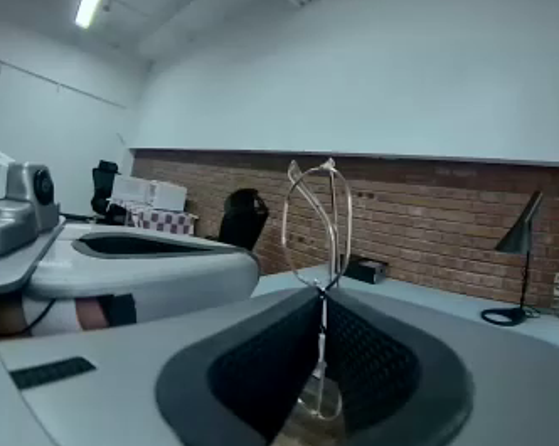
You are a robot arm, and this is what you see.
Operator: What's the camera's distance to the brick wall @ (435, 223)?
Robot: 118.0cm
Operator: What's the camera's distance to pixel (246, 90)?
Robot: 206.6cm
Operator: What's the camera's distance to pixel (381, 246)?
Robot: 138.5cm
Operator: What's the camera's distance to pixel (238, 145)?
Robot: 208.2cm
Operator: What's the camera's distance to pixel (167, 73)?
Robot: 346.6cm
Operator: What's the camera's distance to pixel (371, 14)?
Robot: 126.7cm
